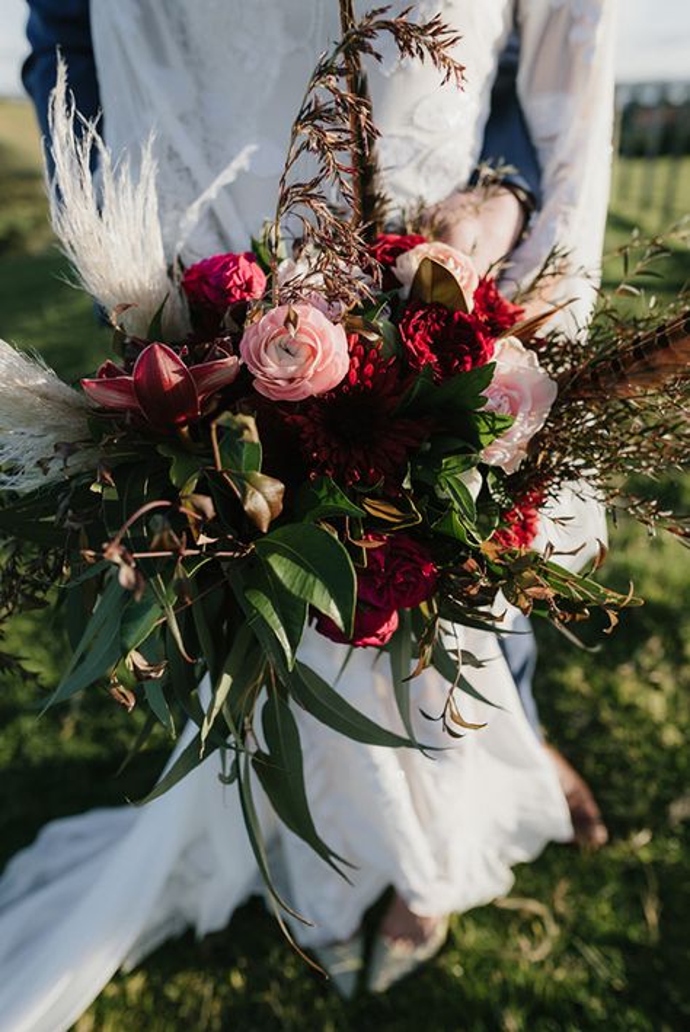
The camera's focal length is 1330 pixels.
Judging from the image, how far is the long green leaf at 259,837 from the surface at 88,441?
=> 30 centimeters.
Judge whether the eucalyptus leaf at 288,778 lies more than 53 centimeters away from the camera.
=> Yes.
For this image, is the long green leaf at 259,837 less than 58 centimeters away from the camera?
=> No.
